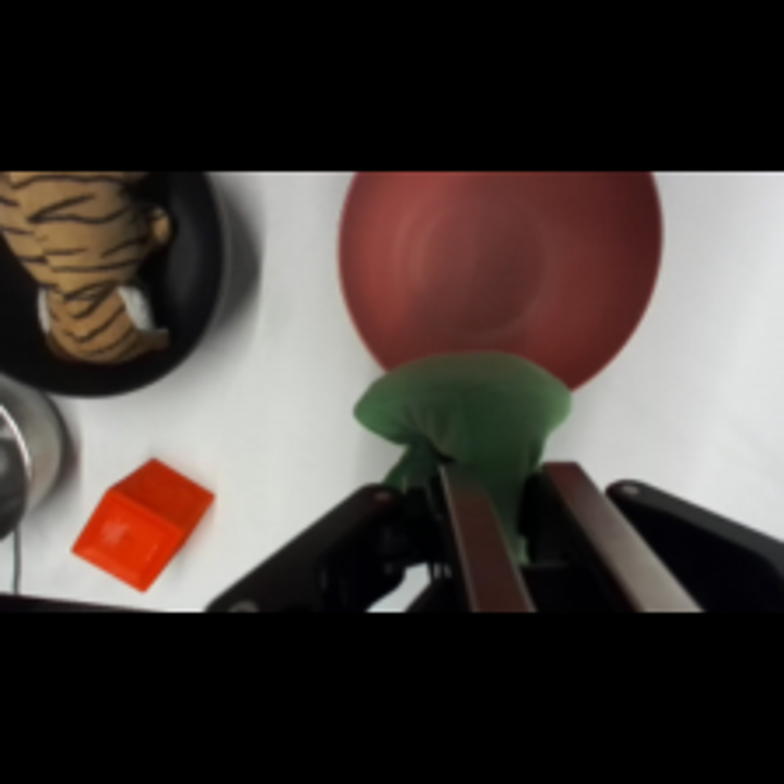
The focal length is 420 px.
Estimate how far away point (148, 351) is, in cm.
27.3
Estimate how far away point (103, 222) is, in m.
0.22
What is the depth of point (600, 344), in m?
0.25
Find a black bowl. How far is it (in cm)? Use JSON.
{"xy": [187, 285], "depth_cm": 29.0}
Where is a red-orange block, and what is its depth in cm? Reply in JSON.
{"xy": [138, 530], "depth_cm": 28.1}
